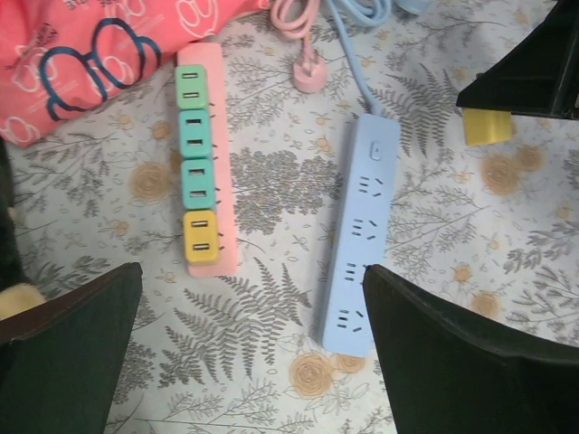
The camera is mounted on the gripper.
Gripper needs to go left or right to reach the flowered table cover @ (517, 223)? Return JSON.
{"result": "right"}
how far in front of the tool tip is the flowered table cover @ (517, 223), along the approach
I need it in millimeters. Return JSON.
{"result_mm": 177}
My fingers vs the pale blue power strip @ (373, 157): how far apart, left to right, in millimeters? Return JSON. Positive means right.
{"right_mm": 111}
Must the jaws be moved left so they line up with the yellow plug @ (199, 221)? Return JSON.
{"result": true}
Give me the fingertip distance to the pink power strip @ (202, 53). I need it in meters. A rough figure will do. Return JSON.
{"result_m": 0.30}
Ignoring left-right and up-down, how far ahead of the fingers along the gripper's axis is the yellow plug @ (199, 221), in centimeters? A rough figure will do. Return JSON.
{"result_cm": 11}
